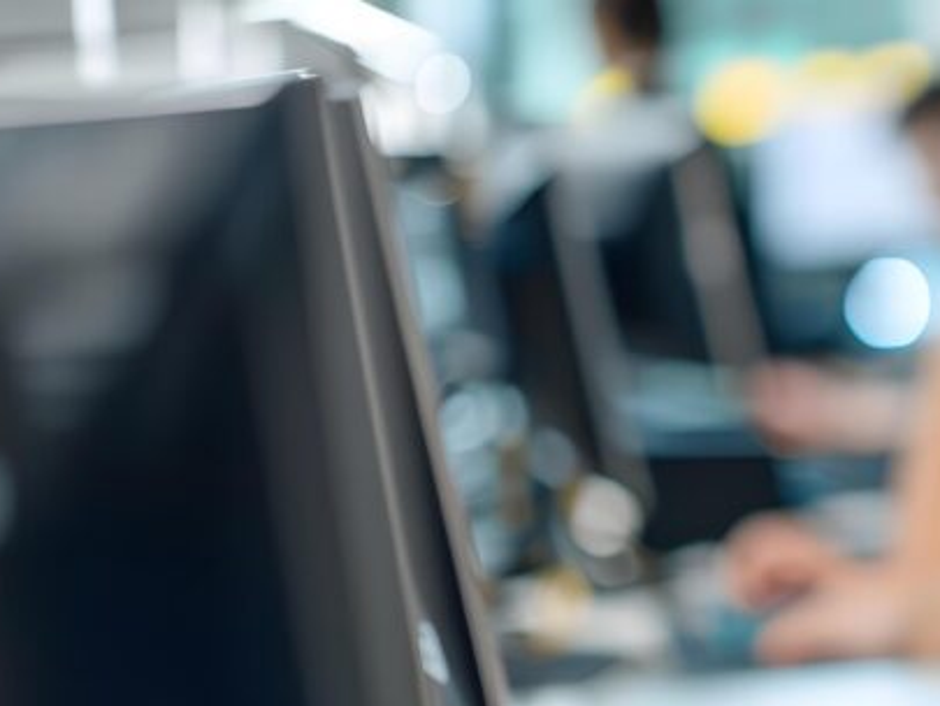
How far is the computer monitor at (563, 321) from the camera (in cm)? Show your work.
Opposite edges: (561, 175), (630, 491)
Actual size ≈ 26.3 cm
Size in pixels = √((630 − 561)² + (491 − 175)²) = 323 px
Focal length ≈ 4720 px
Distance = focal length × actual size ÷ size in pixels = 4720 × 26.3 ÷ 323 = 384.3 cm
